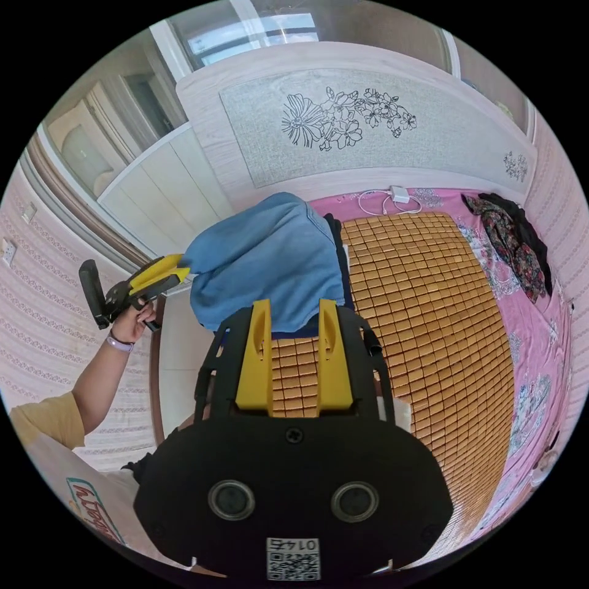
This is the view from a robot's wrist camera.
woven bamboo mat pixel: (x=429, y=319)
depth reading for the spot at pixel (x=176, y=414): 106.8 centimeters.
